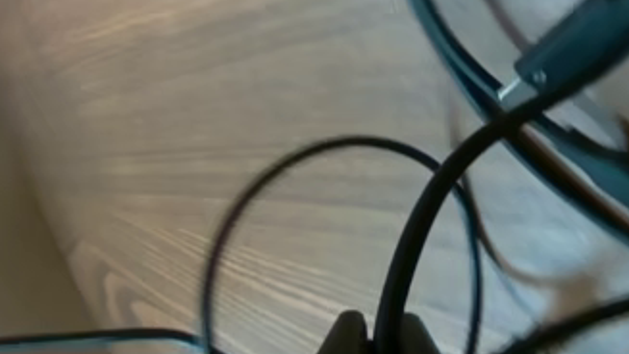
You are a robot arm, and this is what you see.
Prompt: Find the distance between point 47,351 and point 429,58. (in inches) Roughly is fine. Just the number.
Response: 28

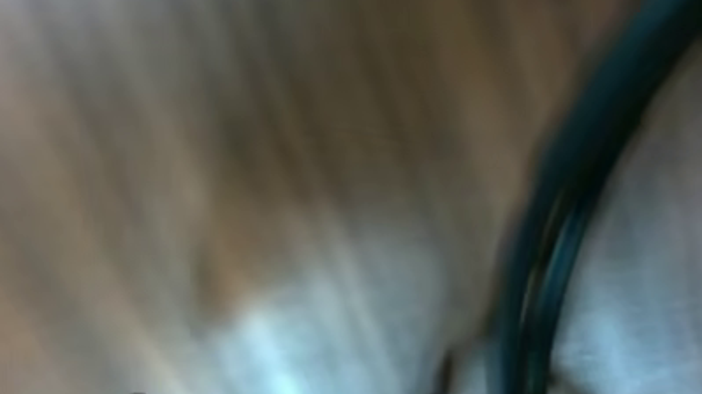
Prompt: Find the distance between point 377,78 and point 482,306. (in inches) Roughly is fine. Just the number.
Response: 2

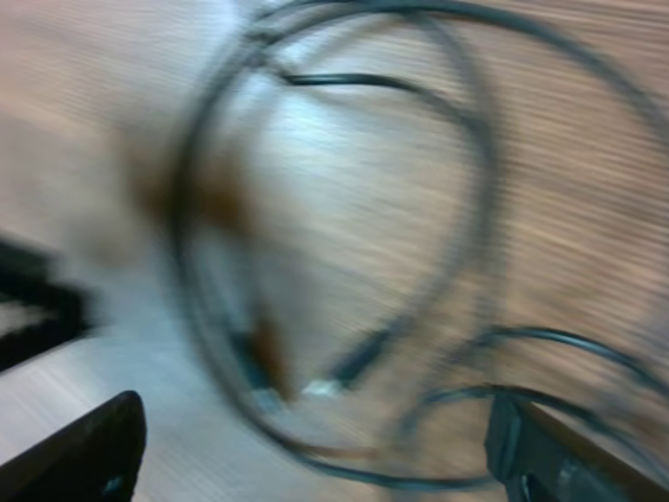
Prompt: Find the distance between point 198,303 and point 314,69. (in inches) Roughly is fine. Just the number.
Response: 5

